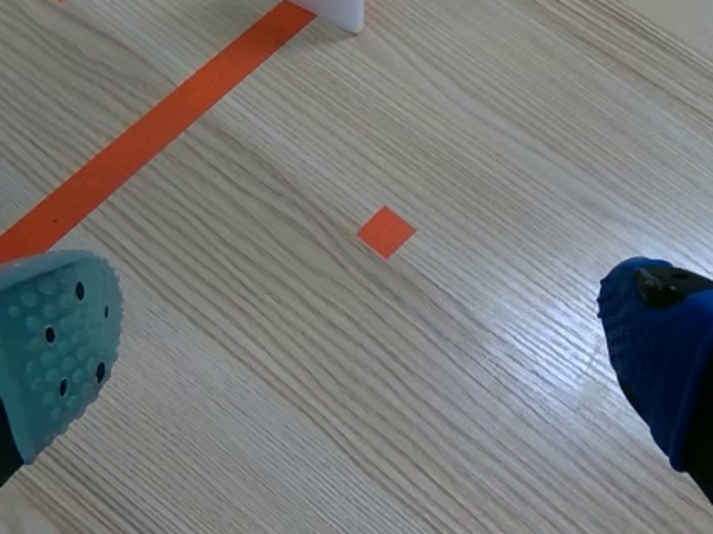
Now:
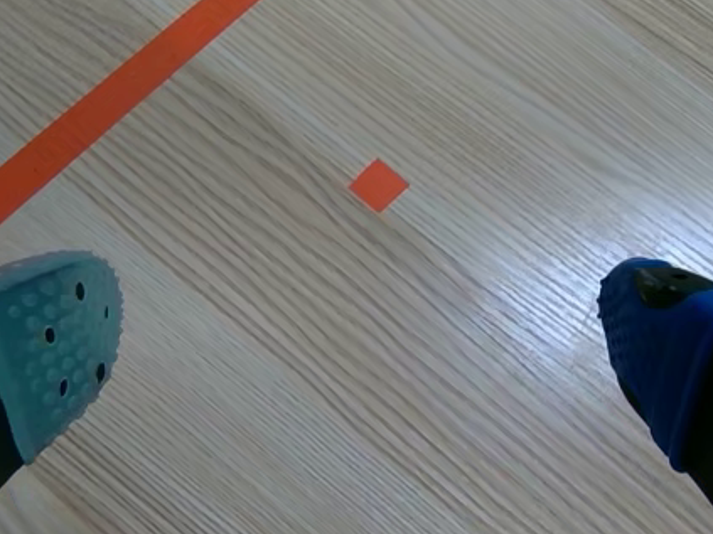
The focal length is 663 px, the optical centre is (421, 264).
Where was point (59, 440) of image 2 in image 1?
[75, 483]
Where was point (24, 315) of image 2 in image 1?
on the gripper
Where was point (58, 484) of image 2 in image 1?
[73, 530]
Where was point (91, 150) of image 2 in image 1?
[109, 201]
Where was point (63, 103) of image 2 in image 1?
[82, 157]
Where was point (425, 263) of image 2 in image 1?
[432, 307]
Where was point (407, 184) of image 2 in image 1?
[413, 230]
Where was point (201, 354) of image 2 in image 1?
[214, 399]
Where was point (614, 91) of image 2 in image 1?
[613, 138]
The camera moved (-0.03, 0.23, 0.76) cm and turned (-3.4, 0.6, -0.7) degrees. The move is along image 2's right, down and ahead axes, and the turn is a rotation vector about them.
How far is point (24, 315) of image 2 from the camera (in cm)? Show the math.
Same point in image 1: it moves with the camera, so can't triangulate
Depth ≈ 8.6 cm
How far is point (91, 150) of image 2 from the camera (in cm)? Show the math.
Same point in image 1: (109, 201)
Lens distortion: small
Corrected for the turn = (109, 201) rotated by (3.4, -0.6, 0.7) degrees = (99, 157)
Parallax in x = 99 - 91 = 8 px, too small to triangulate
Depth ≈ 28.8 cm
